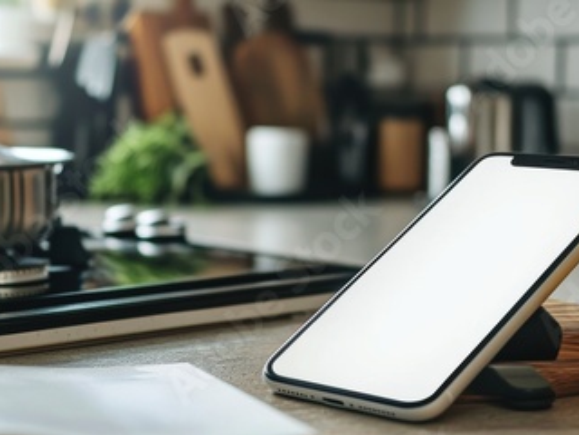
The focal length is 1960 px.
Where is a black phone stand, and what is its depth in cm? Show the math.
Location: (522, 376)
Endpoints: (500, 403), (552, 318)
Size in the image = √((552 − 500)² + (403 − 318)²) = 100 px
True size ≈ 4.8 cm
Distance from the camera = focal length × true size ÷ size in the image = 1960 × 4.8 ÷ 100 = 94.1 cm
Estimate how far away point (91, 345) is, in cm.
107.5
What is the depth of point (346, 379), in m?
0.936
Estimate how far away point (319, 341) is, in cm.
96.7
